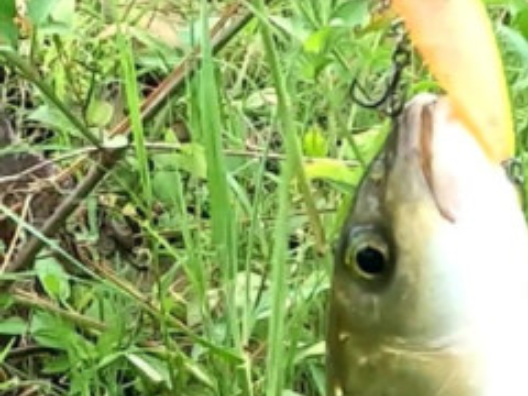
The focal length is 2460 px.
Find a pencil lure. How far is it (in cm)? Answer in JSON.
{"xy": [447, 20], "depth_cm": 75.1}
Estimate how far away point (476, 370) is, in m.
0.765
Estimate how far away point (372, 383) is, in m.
0.777
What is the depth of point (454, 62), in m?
0.754
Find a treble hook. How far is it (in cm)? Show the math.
Location: (390, 86)
Opposite edges: (372, 108), (408, 49)
Apparent span = √((408 - 372)² + (108 - 49)²) = 69 px
Actual span ≈ 2.3 cm
Distance from the camera = focal length · actual span / apparent span = 2460 · 2.3 / 69 = 82.0 cm
